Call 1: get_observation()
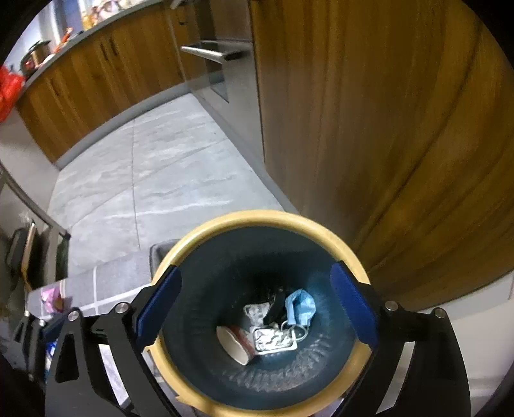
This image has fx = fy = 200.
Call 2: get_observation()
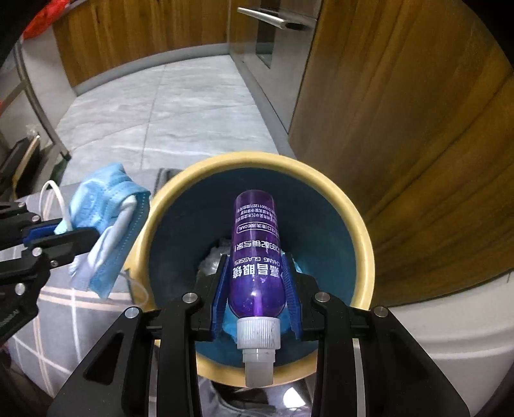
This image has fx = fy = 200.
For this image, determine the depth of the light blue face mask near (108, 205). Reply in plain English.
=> The camera is separated from the light blue face mask near (108, 205) by 9.3 centimetres.
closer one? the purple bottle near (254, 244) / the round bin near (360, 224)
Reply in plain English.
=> Between the purple bottle near (254, 244) and the round bin near (360, 224), the one that comes first in depth is the purple bottle.
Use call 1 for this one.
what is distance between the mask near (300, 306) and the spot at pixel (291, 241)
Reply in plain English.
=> As the crow flies, the mask near (300, 306) to the spot at pixel (291, 241) is 17.3 centimetres.
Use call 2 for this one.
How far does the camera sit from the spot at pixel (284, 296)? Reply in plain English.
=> The spot at pixel (284, 296) lies at roughly 9.9 centimetres from the camera.
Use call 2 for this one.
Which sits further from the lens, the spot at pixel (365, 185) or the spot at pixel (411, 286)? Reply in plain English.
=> Of the pair the spot at pixel (411, 286) and the spot at pixel (365, 185), the one farther out is the spot at pixel (365, 185).
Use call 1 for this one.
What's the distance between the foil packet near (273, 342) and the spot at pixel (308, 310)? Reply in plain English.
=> The actual distance between the foil packet near (273, 342) and the spot at pixel (308, 310) is close to 11.2 centimetres.
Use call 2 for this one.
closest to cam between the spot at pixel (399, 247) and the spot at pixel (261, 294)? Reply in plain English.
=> Checking the spot at pixel (399, 247) against the spot at pixel (261, 294), the one with less depth is the spot at pixel (261, 294).
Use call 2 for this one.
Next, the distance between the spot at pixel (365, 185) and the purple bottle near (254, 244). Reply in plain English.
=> The direct distance between the spot at pixel (365, 185) and the purple bottle near (254, 244) works out to 22.6 centimetres.
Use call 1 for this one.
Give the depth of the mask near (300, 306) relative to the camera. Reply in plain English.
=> The distance from the camera to the mask near (300, 306) is 34.5 centimetres.
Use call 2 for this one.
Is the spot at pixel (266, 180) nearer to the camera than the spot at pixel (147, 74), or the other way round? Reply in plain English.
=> Of the spot at pixel (147, 74) and the spot at pixel (266, 180), the lower depth value goes to the spot at pixel (266, 180).
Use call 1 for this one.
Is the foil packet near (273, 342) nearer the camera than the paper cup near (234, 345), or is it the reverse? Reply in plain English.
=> When the foil packet near (273, 342) and the paper cup near (234, 345) are compared by distance to the camera, the closer is the paper cup.
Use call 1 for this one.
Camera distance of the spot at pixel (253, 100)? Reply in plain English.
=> In camera coordinates, the spot at pixel (253, 100) has a depth of 36.8 centimetres.
